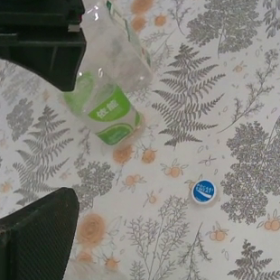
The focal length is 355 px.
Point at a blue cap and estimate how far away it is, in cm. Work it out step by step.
Location: (203, 192)
Endpoints: (190, 192), (216, 192)
Span in pixels = 216 - 190 = 26 px
Physical span ~ 2.8 cm
Depth = focal length * physical span / span in pixels = 355 * 2.8 / 26 = 38.2 cm
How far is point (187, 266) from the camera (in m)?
0.383
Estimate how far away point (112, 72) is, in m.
0.459
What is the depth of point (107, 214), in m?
0.440
